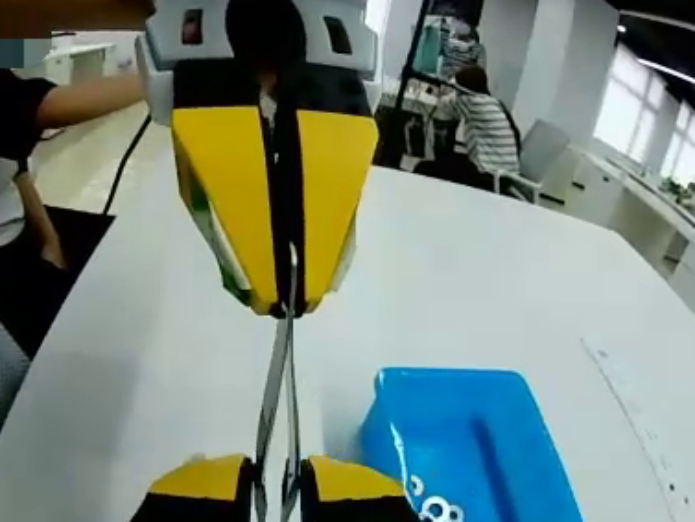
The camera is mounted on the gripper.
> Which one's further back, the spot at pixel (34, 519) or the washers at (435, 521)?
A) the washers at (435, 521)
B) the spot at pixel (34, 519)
A
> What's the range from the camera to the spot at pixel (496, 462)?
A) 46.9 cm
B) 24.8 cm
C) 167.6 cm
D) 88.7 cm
B
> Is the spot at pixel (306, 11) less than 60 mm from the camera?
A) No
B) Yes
A
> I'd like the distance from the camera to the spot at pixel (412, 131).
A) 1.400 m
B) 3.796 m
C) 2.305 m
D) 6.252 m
C
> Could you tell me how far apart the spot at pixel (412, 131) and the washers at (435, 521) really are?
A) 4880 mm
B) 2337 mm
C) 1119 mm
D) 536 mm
B
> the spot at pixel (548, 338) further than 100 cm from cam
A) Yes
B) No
B
